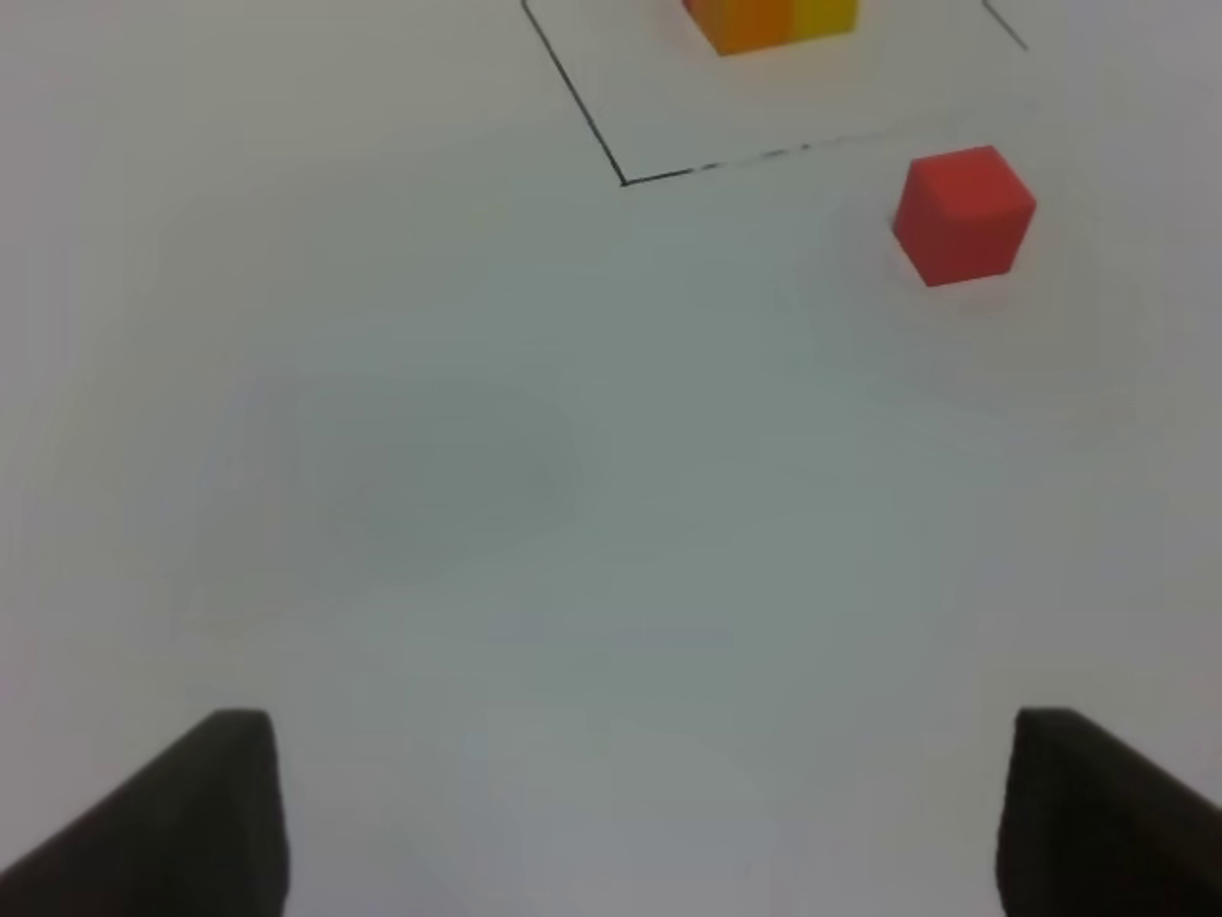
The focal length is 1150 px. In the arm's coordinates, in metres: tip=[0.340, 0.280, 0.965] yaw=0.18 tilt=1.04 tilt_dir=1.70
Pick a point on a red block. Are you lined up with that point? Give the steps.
Red block: at (965, 214)
Going straight down, the gripper lands: below the picture
Gap right in the picture ≈ 0.156 m
Gap up in the picture ≈ 0.311 m
Picture right, in the arm's axes = (cos(yaw), sin(yaw)) = (cos(0.18), sin(0.18)) = (0.984, 0.179)
Picture up, in the arm's axes = (-sin(yaw), cos(yaw)) = (-0.179, 0.984)
Move = gap right × picture right + gap up × picture up = 0.156 × (0.984, 0.179) + 0.311 × (-0.179, 0.984) = (0.098, 0.334) m
New position = tip + move = (0.340, 0.280) + (0.098, 0.334) = (0.438, 0.614) m
Distance to move = √(0.098² + 0.334²) = 0.348 m
Lined up (within 0.02 m)? 0.348 ≥ 0.02, so no
